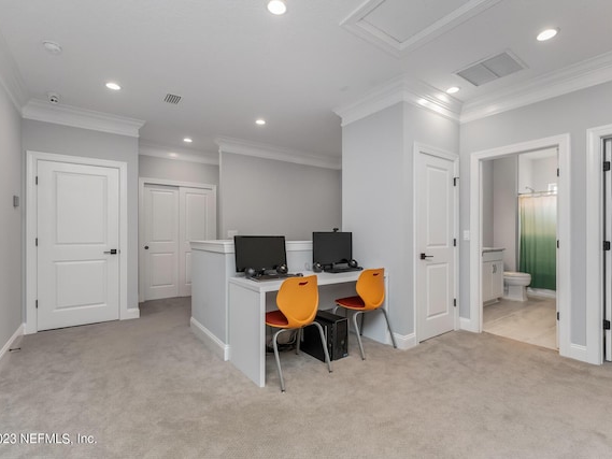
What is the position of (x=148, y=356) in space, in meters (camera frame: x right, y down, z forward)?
(-1.46, 1.19, 3.14)

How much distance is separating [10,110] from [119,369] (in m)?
2.79

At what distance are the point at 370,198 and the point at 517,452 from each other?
2.48m

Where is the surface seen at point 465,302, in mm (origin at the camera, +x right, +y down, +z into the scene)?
(1860, 851, 3727)

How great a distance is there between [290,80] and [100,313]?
3.70 m

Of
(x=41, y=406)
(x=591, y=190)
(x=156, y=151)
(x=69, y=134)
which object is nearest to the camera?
(x=41, y=406)

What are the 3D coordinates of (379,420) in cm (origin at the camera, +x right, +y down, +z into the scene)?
(45, 118, 200)

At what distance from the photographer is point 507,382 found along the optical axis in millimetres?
2453

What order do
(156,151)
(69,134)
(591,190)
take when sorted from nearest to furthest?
(591,190)
(69,134)
(156,151)

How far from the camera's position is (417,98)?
3.33 metres

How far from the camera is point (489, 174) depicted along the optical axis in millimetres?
5847

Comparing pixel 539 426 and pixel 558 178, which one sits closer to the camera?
pixel 539 426

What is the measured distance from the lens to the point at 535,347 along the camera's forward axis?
124 inches

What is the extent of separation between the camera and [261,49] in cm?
271

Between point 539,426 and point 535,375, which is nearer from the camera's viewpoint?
point 539,426

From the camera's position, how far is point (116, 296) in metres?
4.42

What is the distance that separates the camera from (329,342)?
2934 millimetres

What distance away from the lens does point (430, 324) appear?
3474mm

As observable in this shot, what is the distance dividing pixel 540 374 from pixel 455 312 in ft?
3.96

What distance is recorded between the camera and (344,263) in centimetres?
360

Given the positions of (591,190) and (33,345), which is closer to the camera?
(591,190)

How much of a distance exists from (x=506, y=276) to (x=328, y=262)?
11.8 feet

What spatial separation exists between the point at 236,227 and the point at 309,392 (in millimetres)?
3483
